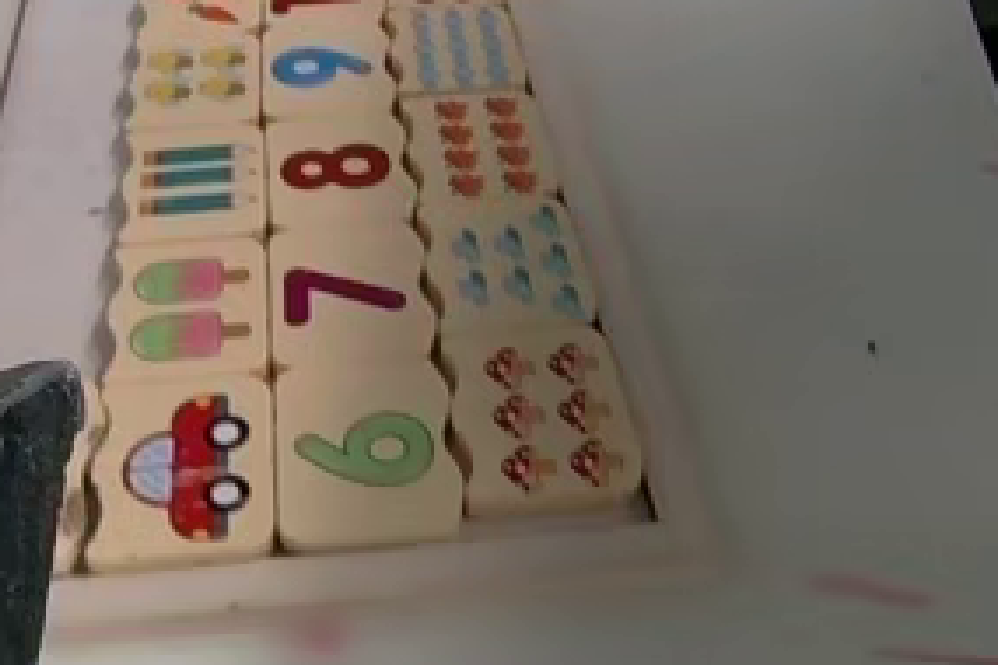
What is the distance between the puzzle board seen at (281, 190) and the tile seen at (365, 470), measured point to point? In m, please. 0.071m
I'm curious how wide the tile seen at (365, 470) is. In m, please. 0.026m
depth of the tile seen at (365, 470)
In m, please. 0.209m
